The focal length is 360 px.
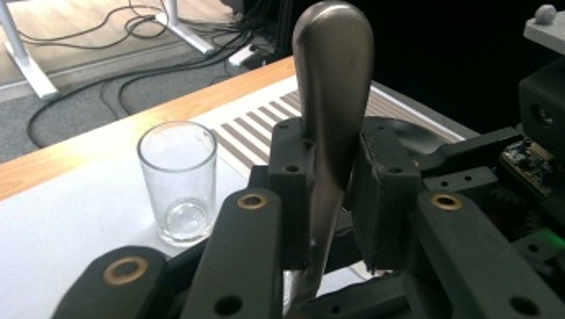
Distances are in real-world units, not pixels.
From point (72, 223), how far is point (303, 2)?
1.487 m

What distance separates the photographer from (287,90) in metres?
0.572

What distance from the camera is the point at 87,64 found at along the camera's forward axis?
5.595 feet

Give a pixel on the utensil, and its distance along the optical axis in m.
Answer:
[331, 97], 0.085 m

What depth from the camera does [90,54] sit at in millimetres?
1769

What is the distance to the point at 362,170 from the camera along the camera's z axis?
0.308 ft

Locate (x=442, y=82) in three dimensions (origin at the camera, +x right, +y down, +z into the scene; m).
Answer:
(0.606, -0.290, 1.293)

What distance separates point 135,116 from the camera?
51.5 cm

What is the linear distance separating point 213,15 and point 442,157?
7.652 ft

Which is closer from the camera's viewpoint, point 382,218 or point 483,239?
point 483,239

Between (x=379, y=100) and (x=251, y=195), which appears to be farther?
(x=379, y=100)

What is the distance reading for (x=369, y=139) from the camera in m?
0.097

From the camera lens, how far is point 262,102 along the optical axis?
540mm

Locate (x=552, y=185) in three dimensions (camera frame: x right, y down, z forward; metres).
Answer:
(0.105, 0.010, 0.130)

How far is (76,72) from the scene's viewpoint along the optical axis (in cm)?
165.3

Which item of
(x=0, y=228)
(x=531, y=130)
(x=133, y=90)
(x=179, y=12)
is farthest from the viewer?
(x=179, y=12)

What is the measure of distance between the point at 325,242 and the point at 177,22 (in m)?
2.170

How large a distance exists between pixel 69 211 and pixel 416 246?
385 millimetres
